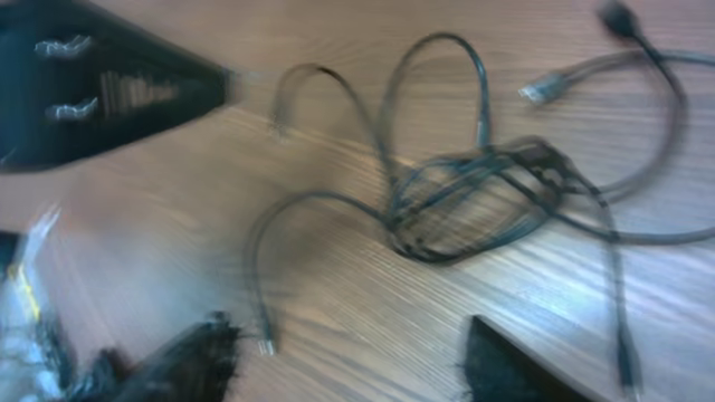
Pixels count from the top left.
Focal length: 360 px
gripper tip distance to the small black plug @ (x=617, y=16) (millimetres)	330
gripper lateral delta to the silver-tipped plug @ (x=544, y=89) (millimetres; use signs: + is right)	154
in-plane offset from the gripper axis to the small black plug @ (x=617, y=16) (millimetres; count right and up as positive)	(204, 85)
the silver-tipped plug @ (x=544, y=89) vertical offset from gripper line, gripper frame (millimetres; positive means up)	30
